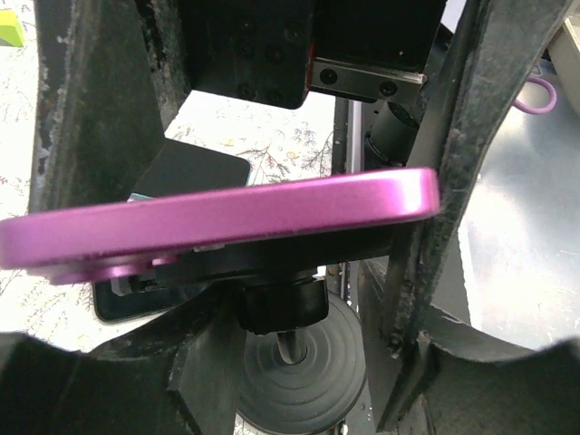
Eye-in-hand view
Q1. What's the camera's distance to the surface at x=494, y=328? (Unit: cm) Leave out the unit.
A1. 34.9

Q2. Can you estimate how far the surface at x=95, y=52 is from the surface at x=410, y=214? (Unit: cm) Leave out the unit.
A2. 7.1

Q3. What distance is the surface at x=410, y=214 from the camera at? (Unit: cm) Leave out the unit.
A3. 5.5

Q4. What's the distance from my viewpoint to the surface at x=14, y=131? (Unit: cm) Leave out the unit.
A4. 37.3

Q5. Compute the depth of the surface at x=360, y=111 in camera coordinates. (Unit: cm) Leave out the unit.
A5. 47.2

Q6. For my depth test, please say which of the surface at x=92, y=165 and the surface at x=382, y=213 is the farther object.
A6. surface at x=92, y=165

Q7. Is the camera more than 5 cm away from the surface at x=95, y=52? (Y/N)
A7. Y

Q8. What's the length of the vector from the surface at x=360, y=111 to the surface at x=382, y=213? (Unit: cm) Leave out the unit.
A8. 44.3

